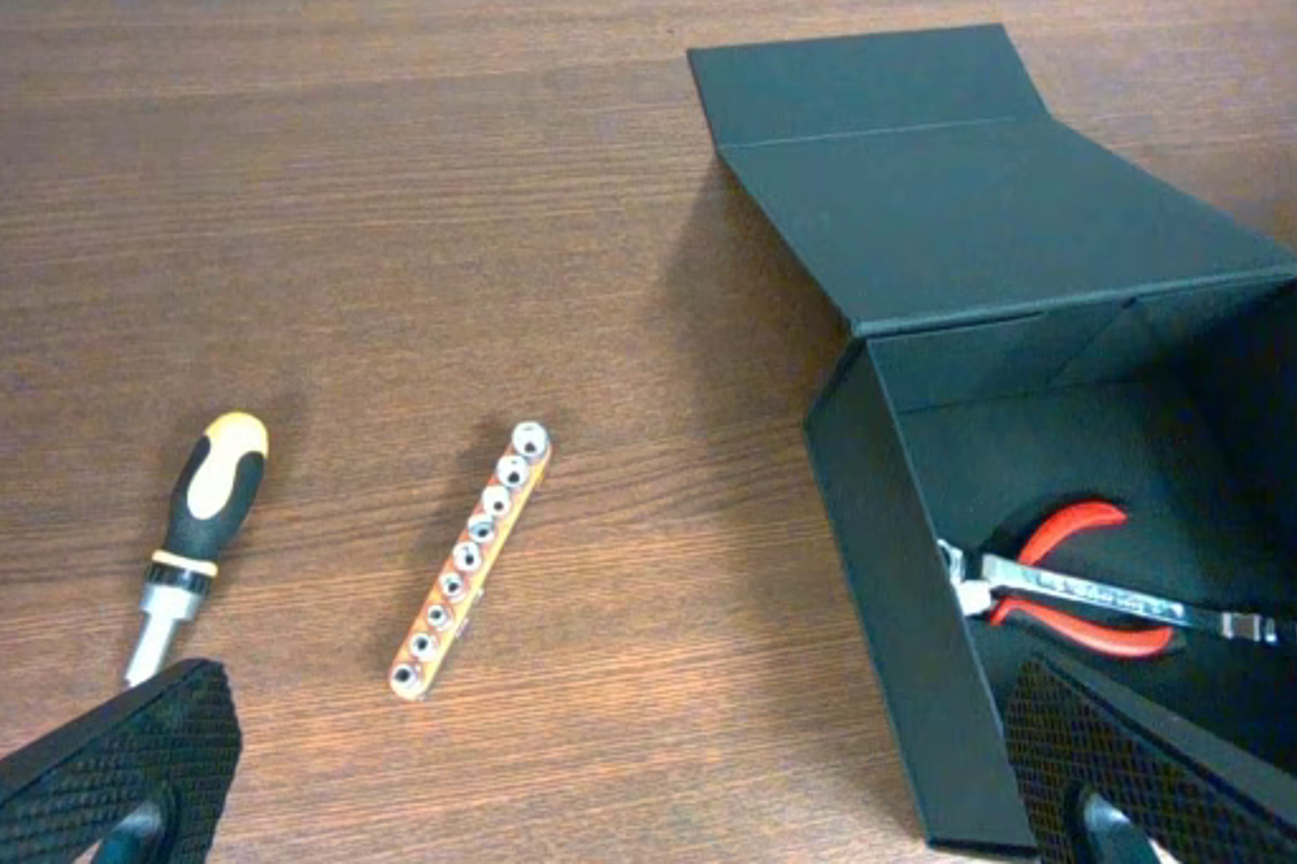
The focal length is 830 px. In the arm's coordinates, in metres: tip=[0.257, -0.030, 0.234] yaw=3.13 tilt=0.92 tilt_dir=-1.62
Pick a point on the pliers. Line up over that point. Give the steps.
Pliers: pixel (989, 573)
Spot straight below the gripper: (590, 779)
Offset right in the image ~ 0.164 m
Offset up in the image ~ 0.079 m
Image right, in the arm's axes = (cos(yaw), sin(yaw)) = (cos(3.13), sin(3.13)) = (-1.000, 0.012)
Image up, in the arm's axes = (-sin(yaw), cos(yaw)) = (-0.012, -1.000)
Move = offset right * image right + offset up * image up = 0.164 * (-1.000, 0.012) + 0.079 * (-0.012, -1.000) = (-0.165, -0.077) m
Goal = tip + move = (0.257, -0.030) + (-0.165, -0.077) = (0.092, -0.107) m
Distance to move = sqrt((-0.165)**2 + (-0.077)**2) = 0.182 m
Already lined up (within 0.02 m)? 0.182 >= 0.02, so no
